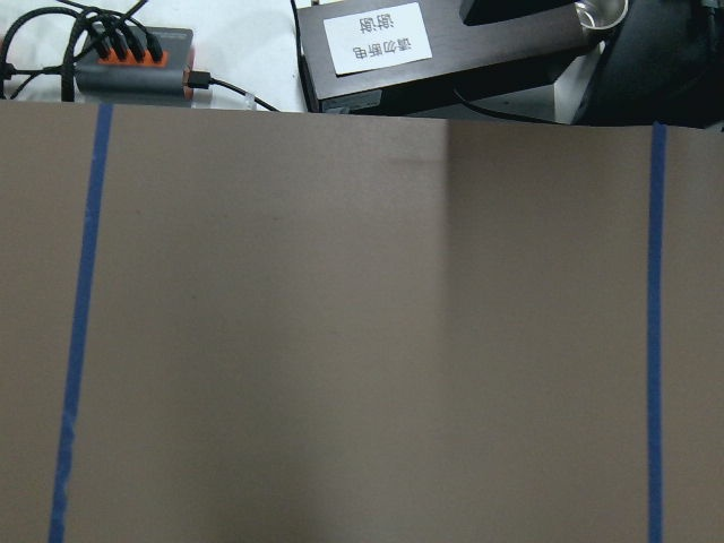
Looking at this photo, what's the depth of the surface at (654, 367)?
14.4 inches
From where this photo was taken, how far away is the surface at (552, 275)?
14.6 inches
From the camera, how far is the surface at (322, 480)?
13.8 inches
How far apart, point to point, are the surface at (656, 302) and the surface at (552, 275)?
3.0 inches
Estimate the true distance between the surface at (11, 195) and the surface at (654, 367).
18.4 inches
Compute the depth of the surface at (578, 507) in camera coordinates.
14.0 inches
